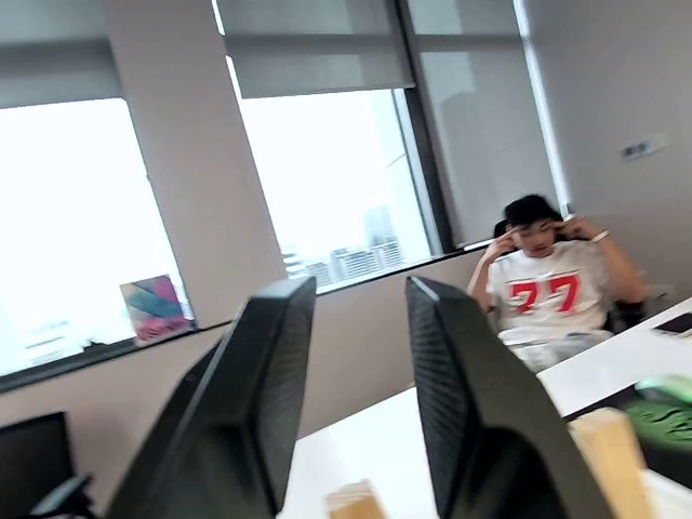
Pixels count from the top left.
need distance the point at x=646, y=345 to the point at x=623, y=398
I need it in centimeters. No need to be exact. Write numbers in words.
Twenty-eight centimetres.
Any idea how far the point at x=627, y=332 is from the point at x=250, y=318, in centimeters? No need to be exact. Write numbers in words.
One hundred seventeen centimetres.
Which sits in front relative to the camera, the point at x=646, y=345 or the point at x=519, y=316?
The point at x=646, y=345.
The point at x=517, y=372 and the point at x=530, y=349: distance, in centimeters? No need to be exact. Write numbers in words.
One hundred thirteen centimetres.
Which of the point at x=623, y=398 and the point at x=627, y=332 is at the front, depth-wise?
The point at x=623, y=398.
